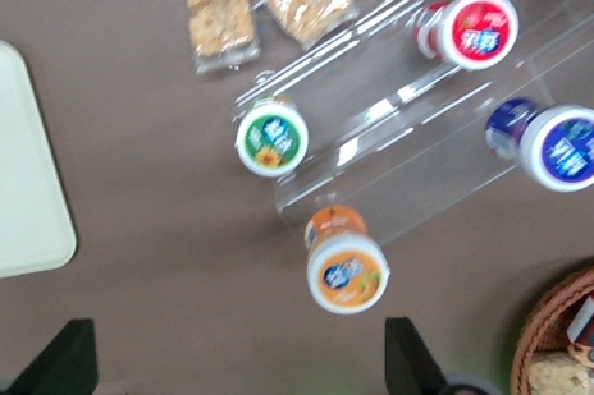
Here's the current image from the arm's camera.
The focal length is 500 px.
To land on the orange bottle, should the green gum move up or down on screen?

down

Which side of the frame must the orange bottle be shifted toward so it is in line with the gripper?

left

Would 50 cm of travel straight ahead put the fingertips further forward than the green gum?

Yes.

